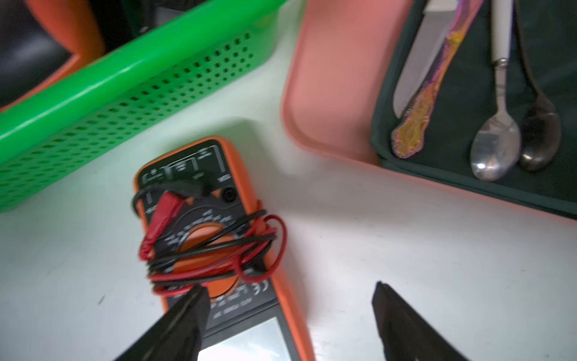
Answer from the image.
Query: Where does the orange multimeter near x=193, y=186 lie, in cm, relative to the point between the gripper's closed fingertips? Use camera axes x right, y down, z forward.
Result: (-6.3, -4.6, 3.5)
